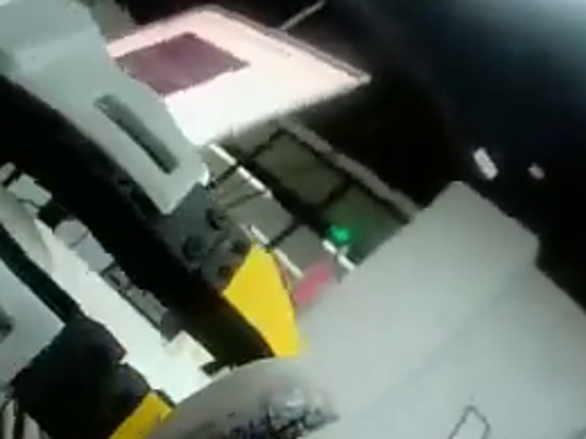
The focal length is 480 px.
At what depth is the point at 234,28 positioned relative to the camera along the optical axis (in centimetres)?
60.2

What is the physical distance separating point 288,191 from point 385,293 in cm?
161.7

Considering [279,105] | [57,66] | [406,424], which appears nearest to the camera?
[57,66]

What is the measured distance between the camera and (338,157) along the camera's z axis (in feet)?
13.54

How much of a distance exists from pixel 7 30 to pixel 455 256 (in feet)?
9.55

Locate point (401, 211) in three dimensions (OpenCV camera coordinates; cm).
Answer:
(84.1, -7.1, 363.1)

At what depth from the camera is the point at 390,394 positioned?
100.74 inches

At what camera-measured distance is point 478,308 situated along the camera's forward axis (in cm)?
259.3

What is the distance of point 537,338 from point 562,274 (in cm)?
45.2

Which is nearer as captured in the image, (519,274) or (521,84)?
(521,84)

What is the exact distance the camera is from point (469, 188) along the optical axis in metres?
3.03

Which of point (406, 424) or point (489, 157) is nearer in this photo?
point (489, 157)

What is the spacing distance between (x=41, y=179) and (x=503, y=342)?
2.90 meters

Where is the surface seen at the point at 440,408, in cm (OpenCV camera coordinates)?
(87.1, 102.1, 247.1)

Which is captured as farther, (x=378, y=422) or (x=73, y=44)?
(x=378, y=422)

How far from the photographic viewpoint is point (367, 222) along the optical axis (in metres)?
3.73

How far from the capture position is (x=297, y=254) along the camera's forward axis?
374.2cm

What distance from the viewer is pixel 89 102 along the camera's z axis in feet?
0.34

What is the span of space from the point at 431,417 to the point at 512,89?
2.36m

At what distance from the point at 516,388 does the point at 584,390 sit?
1.467 feet

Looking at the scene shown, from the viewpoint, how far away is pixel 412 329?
102.20 inches

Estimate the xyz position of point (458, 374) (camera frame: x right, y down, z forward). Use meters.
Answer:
(0.985, 0.849, 2.550)

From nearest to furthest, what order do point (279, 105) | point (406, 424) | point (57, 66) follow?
point (57, 66), point (279, 105), point (406, 424)
